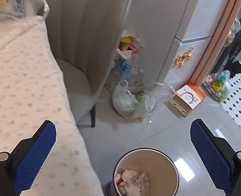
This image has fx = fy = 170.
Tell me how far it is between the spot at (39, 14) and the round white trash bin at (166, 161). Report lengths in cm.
69.2 cm
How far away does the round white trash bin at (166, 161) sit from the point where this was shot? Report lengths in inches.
24.0 in
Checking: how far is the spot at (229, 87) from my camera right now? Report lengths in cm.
147.6 cm
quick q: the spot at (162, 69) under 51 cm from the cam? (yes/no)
No
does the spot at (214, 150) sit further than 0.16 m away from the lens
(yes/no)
No
